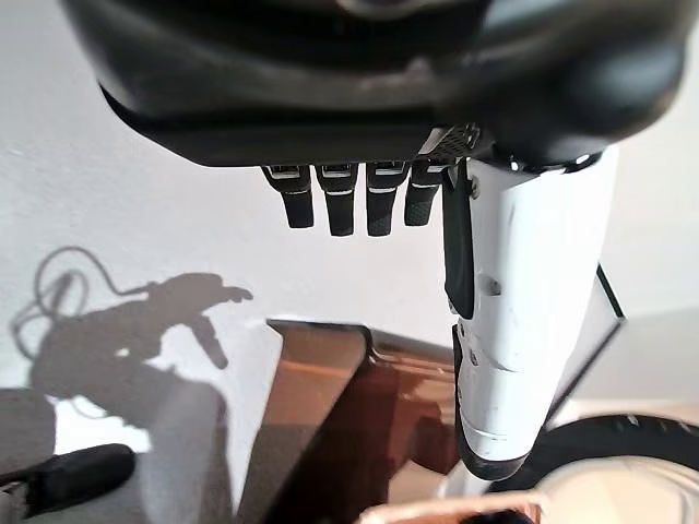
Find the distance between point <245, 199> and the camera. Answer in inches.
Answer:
27.6 inches
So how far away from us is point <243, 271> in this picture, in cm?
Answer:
66.6 centimetres
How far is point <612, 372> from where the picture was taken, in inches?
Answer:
42.5 inches
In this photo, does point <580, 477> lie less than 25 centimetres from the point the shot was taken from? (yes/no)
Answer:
no
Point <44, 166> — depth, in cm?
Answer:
53.5 centimetres
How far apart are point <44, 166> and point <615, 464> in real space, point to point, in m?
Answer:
0.920 metres
